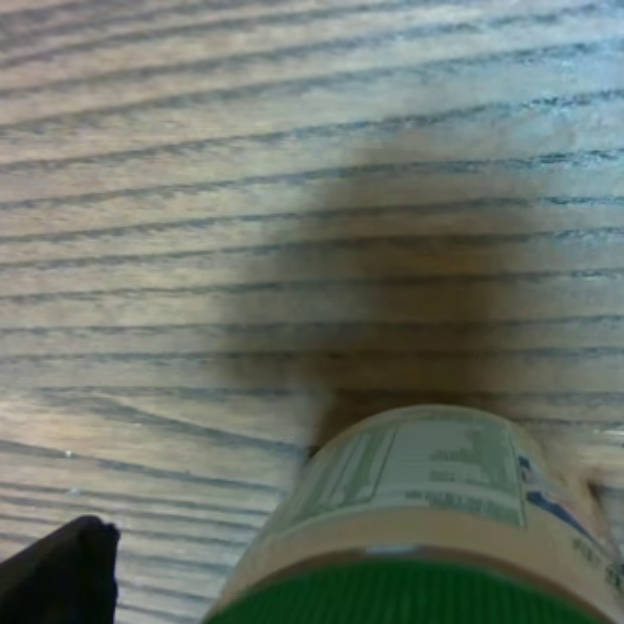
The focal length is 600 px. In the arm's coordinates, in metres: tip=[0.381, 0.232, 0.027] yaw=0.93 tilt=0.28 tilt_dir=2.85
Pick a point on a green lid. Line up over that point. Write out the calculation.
Green lid: pixel (379, 613)
Spot straight below the gripper: (407, 470)
Gap right in the picture ~ 0.002 m
Gap up in the picture ~ 0.012 m (as if seen from straight overhead; perspective puts the point's pixel below the landing spot)
Picture right, in the arm's axes = (cos(yaw), sin(yaw)) = (cos(0.93), sin(0.93)) = (0.598, 0.802)
Picture up, in the arm's axes = (-sin(yaw), cos(yaw)) = (-0.802, 0.598)
Move = gap right * picture right + gap up * picture up = 0.002 * (0.598, 0.802) + 0.012 * (-0.802, 0.598) = (-0.008, 0.009) m
Target = tip + move = (0.381, 0.232) + (-0.008, 0.009) = (0.373, 0.241) m
Distance to move = sqrt((-0.008)**2 + 0.009**2) = 0.012 m
Lined up to begin with (within 0.02 m)? 0.012 < 0.02, so yes
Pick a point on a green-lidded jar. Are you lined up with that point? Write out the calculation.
Green-lidded jar: pixel (428, 563)
Spot straight below the gripper: (407, 470)
Gap right in the picture ~ 0.007 m
Gap up in the picture ~ 0.014 m (as if seen from straight overhead; perspective puts the point's pixel below the landing spot)
Picture right, in the arm's axes = (cos(yaw), sin(yaw)) = (cos(0.93), sin(0.93)) = (0.598, 0.802)
Picture up, in the arm's axes = (-sin(yaw), cos(yaw)) = (-0.802, 0.598)
Move = gap right * picture right + gap up * picture up = 0.007 * (0.598, 0.802) + 0.014 * (-0.802, 0.598) = (-0.007, 0.014) m
Target = tip + move = (0.381, 0.232) + (-0.007, 0.014) = (0.374, 0.246) m
Distance to move = sqrt((-0.007)**2 + 0.014**2) = 0.016 m
Lined up (within 0.02 m)? 0.016 < 0.02, so yes
